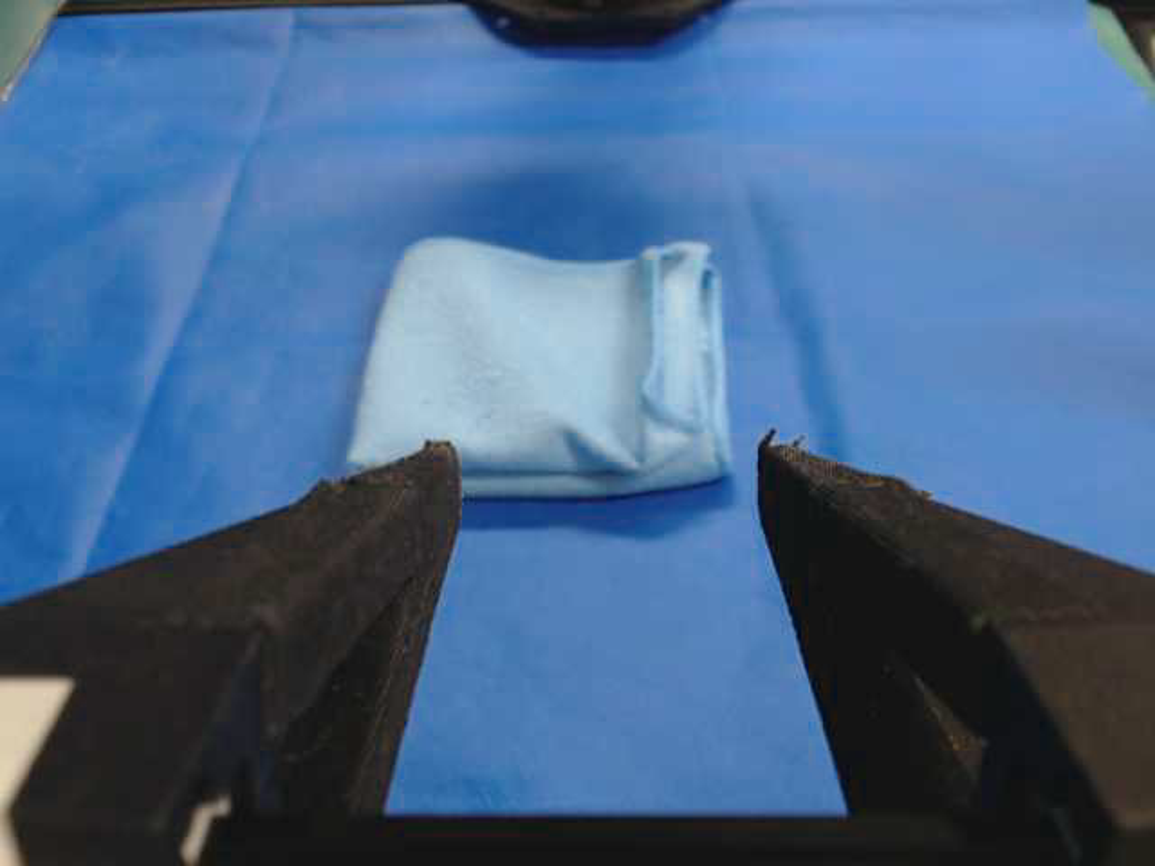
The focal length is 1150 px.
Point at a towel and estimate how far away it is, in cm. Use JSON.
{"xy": [571, 377], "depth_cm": 44.8}
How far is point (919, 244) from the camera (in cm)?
55.1
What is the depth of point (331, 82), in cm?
69.6
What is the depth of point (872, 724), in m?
0.12
